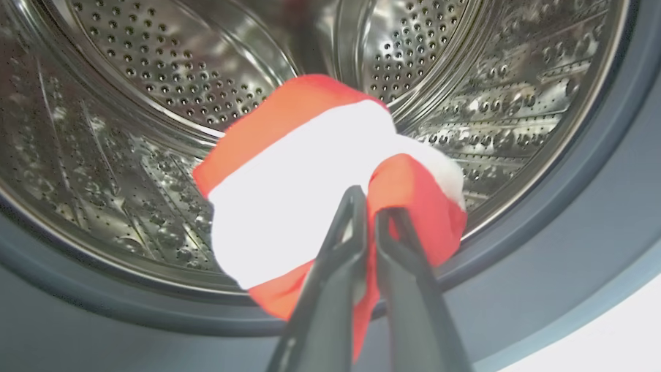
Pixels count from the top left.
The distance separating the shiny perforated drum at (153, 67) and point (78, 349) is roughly 14.2 inches.
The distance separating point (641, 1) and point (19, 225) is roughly 11.7 inches.
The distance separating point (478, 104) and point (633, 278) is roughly 12.5 inches.
